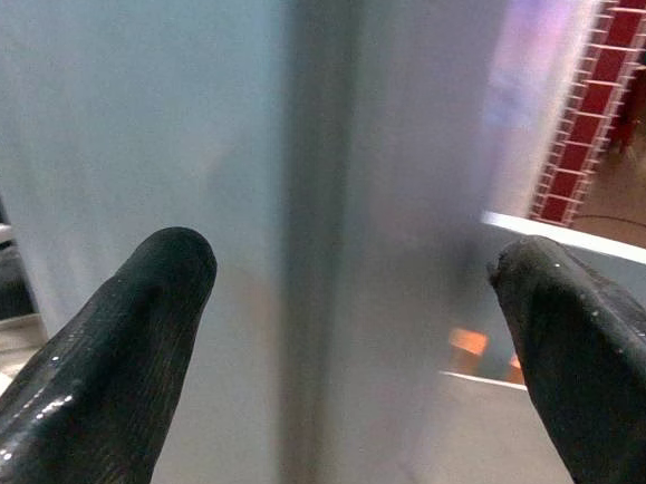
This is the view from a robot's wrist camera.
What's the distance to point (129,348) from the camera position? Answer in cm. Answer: About 6.4 centimetres.
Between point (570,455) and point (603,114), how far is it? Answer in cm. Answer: About 82.5 centimetres.
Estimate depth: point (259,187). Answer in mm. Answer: About 97 millimetres.
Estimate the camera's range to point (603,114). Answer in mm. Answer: About 738 millimetres.
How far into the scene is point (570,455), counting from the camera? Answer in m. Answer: About 0.073 metres.
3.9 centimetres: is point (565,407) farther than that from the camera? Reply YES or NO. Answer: YES.
